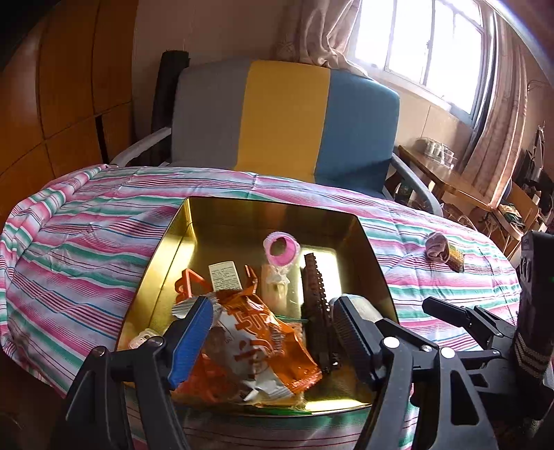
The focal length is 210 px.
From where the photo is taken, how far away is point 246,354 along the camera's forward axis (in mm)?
129

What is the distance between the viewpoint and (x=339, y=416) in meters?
0.15

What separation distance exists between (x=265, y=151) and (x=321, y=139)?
0.27 metres

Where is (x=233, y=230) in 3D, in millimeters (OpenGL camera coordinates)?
(-62, 19, -336)

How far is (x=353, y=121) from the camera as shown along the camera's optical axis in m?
0.81

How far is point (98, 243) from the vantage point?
0.910 ft

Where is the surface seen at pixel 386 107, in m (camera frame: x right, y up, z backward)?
(0.544, 0.639, -0.757)

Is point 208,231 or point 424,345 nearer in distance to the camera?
point 424,345

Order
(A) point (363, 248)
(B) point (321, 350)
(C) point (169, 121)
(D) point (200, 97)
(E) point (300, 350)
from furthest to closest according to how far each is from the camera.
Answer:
(C) point (169, 121) > (D) point (200, 97) > (A) point (363, 248) > (B) point (321, 350) > (E) point (300, 350)

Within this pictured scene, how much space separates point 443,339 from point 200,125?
1149 mm

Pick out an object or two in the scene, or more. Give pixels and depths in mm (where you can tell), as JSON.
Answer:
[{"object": "wooden side table", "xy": [446, 180], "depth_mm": 744}, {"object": "pink hair roller", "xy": [279, 248]}, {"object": "brown brick strip", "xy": [317, 294], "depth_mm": 231}, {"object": "yellow sponge", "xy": [455, 259], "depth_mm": 343}, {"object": "orange snack bag", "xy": [252, 342], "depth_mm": 131}, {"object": "mauve sock", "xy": [437, 246], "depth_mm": 330}]

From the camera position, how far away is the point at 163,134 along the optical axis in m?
0.85

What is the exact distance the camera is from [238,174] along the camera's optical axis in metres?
0.47

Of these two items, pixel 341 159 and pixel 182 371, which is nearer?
pixel 182 371

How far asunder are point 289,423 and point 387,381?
16.0 cm

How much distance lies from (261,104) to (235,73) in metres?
0.21

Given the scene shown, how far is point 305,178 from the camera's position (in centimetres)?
96.6

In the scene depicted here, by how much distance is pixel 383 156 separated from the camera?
875mm
